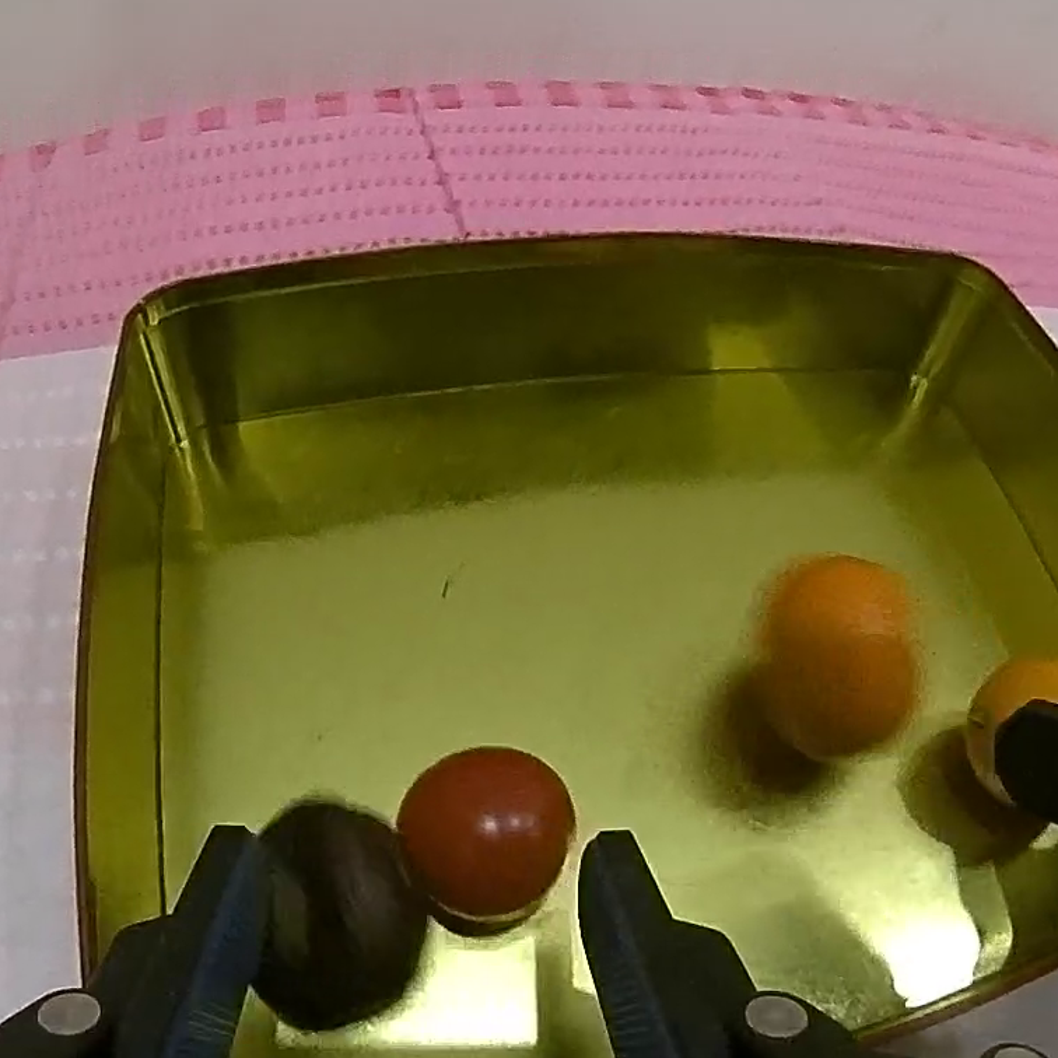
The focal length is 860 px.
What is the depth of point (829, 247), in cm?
19.2
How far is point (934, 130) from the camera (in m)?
0.33
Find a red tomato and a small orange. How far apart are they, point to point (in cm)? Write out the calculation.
Red tomato: at (486, 824), depth ≈ 13.9 cm
Small orange: at (836, 672), depth ≈ 14.3 cm
Gap across the image ≈ 6.9 cm
Depth gap = 14.3 - 13.9 = 0.4 cm
Distance = √(gap across the image² + depth gap²) = √(6.9² + 0.4²) = 6.9 cm
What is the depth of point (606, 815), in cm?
16.7
